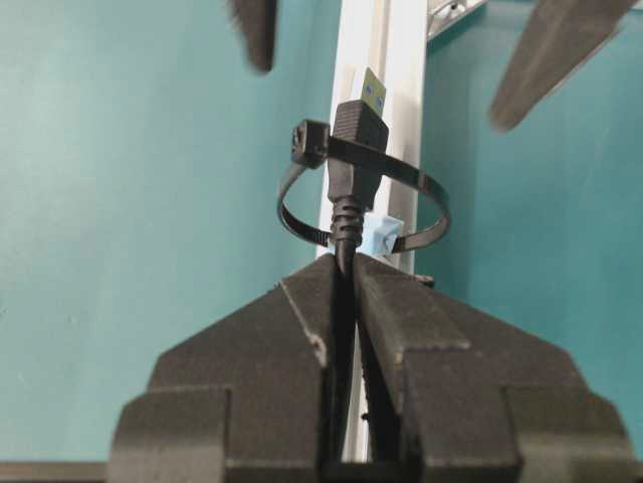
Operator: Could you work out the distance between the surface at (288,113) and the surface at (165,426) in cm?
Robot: 17.6 cm
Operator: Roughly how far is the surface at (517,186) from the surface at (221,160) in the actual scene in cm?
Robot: 10.4 cm
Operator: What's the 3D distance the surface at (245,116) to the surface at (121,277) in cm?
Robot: 7.1 cm
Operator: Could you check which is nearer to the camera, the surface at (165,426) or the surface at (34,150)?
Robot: The surface at (165,426)
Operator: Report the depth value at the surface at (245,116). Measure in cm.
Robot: 23.3 cm
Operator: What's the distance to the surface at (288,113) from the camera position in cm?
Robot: 23.3 cm
